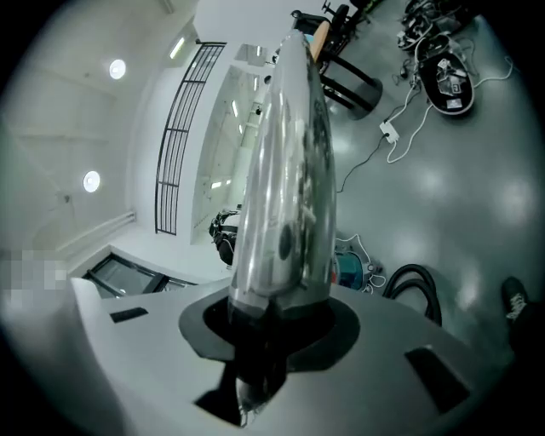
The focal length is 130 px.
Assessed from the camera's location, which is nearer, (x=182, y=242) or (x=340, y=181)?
(x=340, y=181)

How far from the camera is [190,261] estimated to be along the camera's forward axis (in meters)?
3.013

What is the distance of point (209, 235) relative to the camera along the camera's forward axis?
4.469 meters

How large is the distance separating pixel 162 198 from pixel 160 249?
151.0cm

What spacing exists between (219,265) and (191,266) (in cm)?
74.1

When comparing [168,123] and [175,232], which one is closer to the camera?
[168,123]

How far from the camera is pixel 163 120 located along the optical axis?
257.8 cm

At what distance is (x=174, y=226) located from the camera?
3515mm

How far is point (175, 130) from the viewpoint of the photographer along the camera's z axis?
2.749 metres

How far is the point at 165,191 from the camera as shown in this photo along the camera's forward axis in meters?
3.182

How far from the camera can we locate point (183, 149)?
2946 mm

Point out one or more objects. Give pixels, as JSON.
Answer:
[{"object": "wand", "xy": [284, 180]}]

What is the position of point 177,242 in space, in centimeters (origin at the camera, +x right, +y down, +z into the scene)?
(-284.1, 91.5, 346.7)

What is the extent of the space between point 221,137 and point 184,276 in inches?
180.15

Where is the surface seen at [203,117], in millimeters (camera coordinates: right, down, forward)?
(-1708, -2490, 2670)

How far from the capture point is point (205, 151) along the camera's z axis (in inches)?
125.99

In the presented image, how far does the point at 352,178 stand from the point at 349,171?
10.6 centimetres
